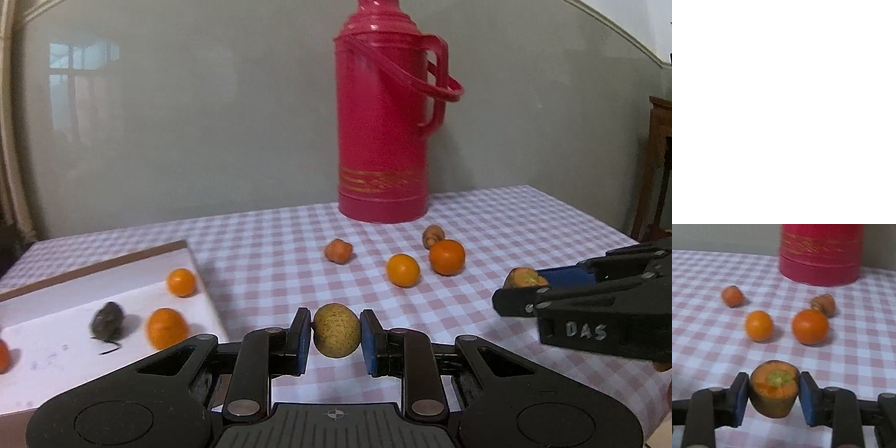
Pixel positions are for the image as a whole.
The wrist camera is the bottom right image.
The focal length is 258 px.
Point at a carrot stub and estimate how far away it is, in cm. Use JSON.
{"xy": [774, 394], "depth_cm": 11.4}
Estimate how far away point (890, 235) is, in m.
0.453
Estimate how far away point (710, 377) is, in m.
0.229
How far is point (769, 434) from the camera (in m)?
0.179
